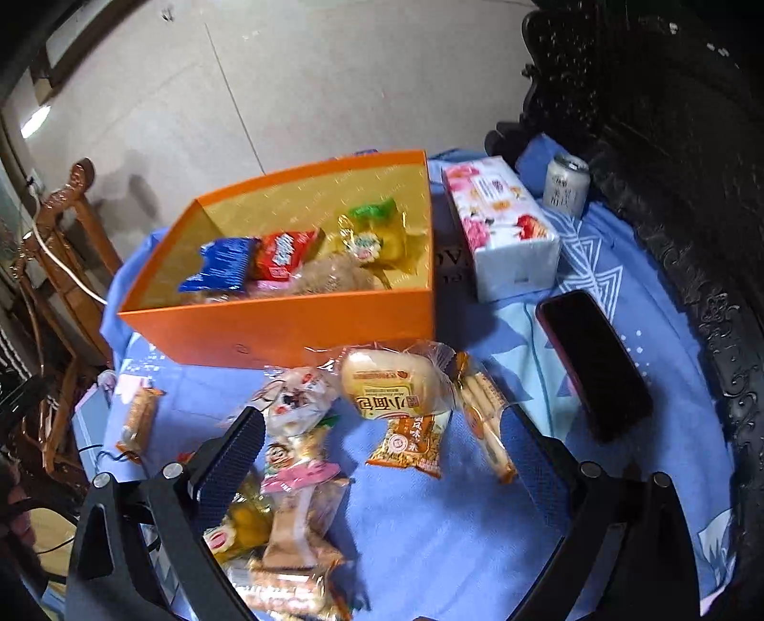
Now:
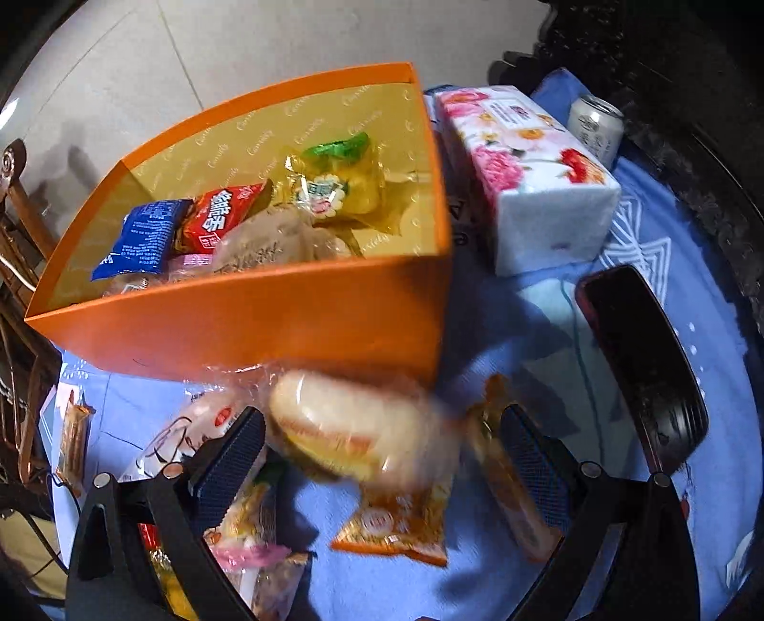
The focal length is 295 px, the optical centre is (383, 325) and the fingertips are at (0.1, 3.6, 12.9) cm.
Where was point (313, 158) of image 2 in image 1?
[356, 217]
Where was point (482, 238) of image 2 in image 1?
[471, 277]
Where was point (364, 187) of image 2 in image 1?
[393, 242]
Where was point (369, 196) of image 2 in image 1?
[397, 247]
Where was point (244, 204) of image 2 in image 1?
[303, 247]
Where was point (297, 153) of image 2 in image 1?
[345, 214]
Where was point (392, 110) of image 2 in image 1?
[412, 183]
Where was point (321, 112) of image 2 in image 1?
[361, 183]
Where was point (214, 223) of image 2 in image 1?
[282, 259]
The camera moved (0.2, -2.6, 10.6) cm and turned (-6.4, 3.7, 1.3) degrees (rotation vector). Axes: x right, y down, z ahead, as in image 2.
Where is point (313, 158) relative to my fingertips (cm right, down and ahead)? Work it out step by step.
Match in image 1: (356, 217)
Lens distortion: too large to triangulate
Estimated depth: about 22.2 cm
Right of the camera: about -6.1 cm
Down from the camera: about -14.6 cm
Offset = (right, down, depth) - fingertips = (-6.1, -14.6, 22.2) - (0.1, 3.6, 12.9) = (-6.2, -18.2, 9.3) cm
If I closed now, would that point be between the fingertips? no
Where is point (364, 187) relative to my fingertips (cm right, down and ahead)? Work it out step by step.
Match in image 1: (393, 242)
Lens distortion: too large to triangulate
Estimated depth: about 19.6 cm
Right of the camera: about -1.4 cm
Down from the camera: about -10.0 cm
Offset = (right, down, depth) - fingertips = (-1.4, -10.0, 19.6) - (0.1, 3.6, 12.9) = (-1.5, -13.6, 6.7) cm
If I closed now, would that point be between the fingertips? no
